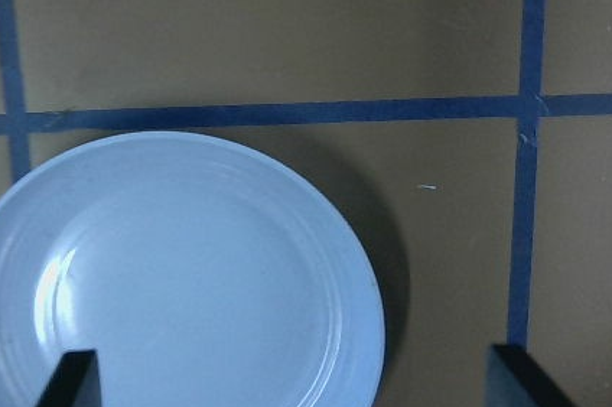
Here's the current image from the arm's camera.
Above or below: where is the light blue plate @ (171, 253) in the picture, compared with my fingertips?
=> above
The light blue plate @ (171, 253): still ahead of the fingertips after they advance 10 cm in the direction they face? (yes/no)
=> yes
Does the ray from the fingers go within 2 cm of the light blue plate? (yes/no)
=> no
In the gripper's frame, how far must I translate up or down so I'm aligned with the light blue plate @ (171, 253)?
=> down: 2.2 cm
